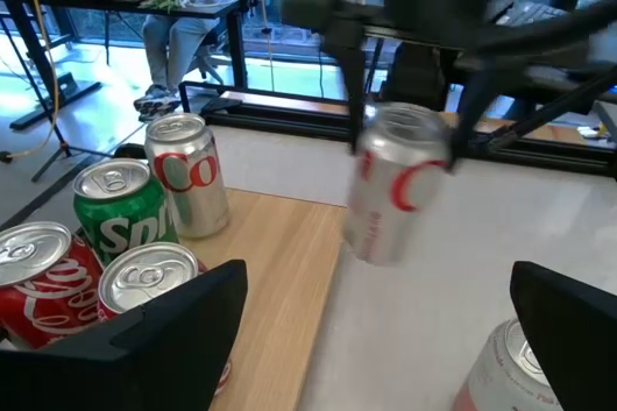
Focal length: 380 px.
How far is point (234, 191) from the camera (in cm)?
46.9
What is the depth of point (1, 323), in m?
0.216
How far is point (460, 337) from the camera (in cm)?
37.9
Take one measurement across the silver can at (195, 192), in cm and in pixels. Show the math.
Real span ≈ 12.5 cm
Endpoints: (170, 116), (209, 234)
Span in the image = √((209 − 170)² + (234 − 116)²) = 124 px
